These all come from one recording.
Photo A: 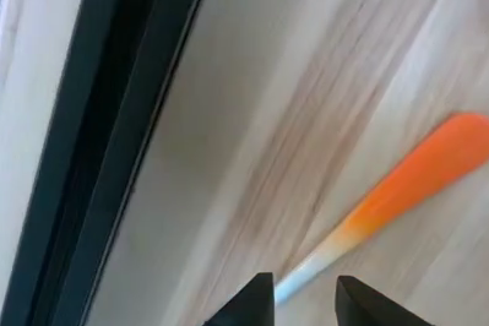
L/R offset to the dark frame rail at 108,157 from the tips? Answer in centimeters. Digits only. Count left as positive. 4.8
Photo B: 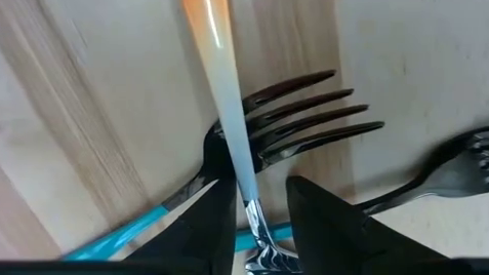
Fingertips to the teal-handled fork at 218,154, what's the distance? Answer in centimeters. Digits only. 2.3
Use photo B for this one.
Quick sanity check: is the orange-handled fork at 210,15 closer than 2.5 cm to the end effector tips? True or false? false
